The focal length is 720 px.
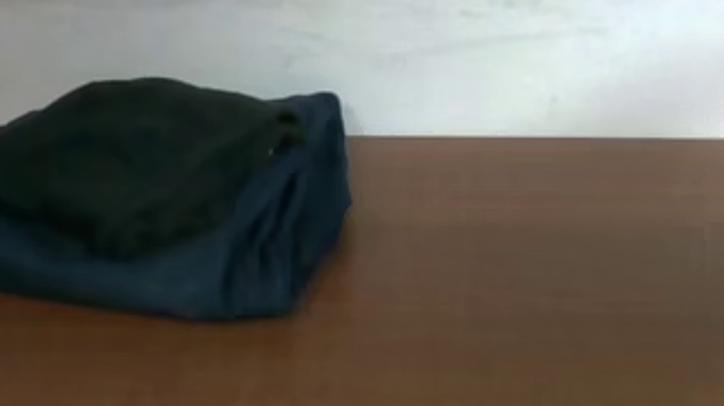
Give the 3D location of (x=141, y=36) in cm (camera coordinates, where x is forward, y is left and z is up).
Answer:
(59.8, 18.1, 13.6)

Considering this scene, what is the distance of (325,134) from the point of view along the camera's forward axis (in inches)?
21.26

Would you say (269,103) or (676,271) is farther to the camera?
(269,103)

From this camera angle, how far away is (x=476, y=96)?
609 millimetres

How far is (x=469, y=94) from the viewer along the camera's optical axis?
60.8 centimetres

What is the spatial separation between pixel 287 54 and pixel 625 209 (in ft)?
0.962

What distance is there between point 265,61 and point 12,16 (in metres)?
0.208

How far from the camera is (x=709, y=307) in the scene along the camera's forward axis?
405mm

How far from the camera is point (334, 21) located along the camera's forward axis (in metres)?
0.585

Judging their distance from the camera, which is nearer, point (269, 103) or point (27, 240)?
point (27, 240)

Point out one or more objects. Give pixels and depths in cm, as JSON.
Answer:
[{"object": "folded navy garment", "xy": [200, 278], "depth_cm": 39.0}]

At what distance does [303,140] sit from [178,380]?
0.662 feet

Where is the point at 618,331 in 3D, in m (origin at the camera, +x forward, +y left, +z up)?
(0.386, -0.139, -0.070)

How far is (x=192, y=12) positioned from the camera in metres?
0.586

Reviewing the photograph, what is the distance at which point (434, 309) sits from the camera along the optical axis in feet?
1.333

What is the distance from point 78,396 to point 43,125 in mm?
190

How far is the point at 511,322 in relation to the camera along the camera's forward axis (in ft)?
1.296
